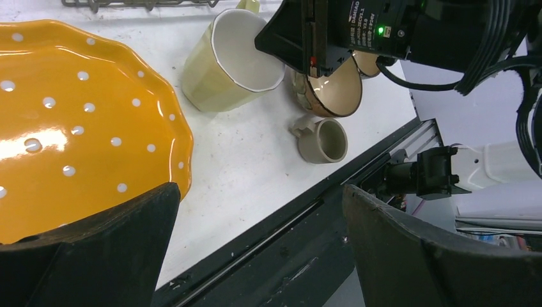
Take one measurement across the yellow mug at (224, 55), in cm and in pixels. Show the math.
True size ~ 7.9 cm
Opposite edges: (210, 24), (246, 102)
Apparent size = sqrt((246 - 210)**2 + (102 - 24)**2) = 86 px
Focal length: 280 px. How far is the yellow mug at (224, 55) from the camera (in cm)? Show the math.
Distance from the camera = focal length * true size / apparent size = 280 * 7.9 / 86 = 25.7 cm
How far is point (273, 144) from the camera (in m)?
0.408
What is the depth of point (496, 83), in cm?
61.9
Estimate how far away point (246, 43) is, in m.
0.287
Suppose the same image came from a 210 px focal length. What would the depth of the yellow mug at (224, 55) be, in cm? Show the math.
Distance from the camera = focal length * true size / apparent size = 210 * 7.9 / 86 = 19.3 cm
